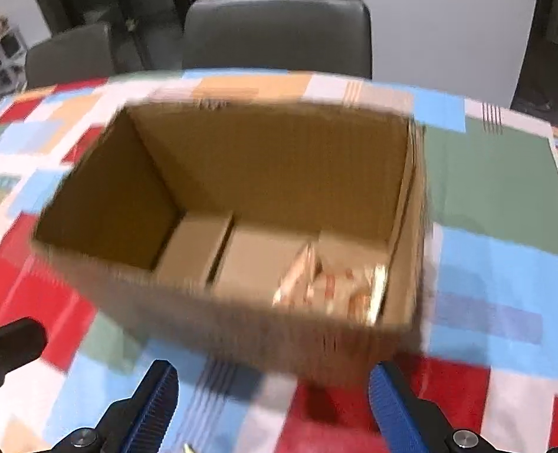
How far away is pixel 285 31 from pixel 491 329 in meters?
0.56

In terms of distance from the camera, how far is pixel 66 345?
31.4 cm

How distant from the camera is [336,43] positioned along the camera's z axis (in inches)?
21.85

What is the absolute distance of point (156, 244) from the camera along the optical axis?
1.160 ft

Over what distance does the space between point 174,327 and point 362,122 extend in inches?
7.29

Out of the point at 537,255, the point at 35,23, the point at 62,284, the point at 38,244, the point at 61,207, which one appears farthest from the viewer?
the point at 35,23

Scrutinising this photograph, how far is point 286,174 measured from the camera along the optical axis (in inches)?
11.57

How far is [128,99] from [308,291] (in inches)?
20.76

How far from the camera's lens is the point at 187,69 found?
2.243 ft

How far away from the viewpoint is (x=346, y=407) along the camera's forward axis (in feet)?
0.83

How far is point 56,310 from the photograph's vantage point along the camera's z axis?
0.34 m

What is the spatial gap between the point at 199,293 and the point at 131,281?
4.2 centimetres

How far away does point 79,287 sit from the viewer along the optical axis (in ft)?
0.75

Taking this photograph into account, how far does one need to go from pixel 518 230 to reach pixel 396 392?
0.33 m

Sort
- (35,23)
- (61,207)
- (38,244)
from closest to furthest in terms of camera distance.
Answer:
(38,244) < (61,207) < (35,23)

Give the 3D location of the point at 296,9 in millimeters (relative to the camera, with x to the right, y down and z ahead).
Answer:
(32, -383, 556)

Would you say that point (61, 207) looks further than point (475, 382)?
No

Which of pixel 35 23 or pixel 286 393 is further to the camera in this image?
pixel 35 23

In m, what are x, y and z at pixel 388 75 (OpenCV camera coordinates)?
(0.416, -0.588, 1.273)

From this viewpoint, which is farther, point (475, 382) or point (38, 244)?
point (475, 382)

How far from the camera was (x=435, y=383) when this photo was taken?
253 mm

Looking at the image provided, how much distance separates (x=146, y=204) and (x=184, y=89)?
13.03 inches

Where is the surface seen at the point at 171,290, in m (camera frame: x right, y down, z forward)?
(-0.051, 0.030, 0.166)
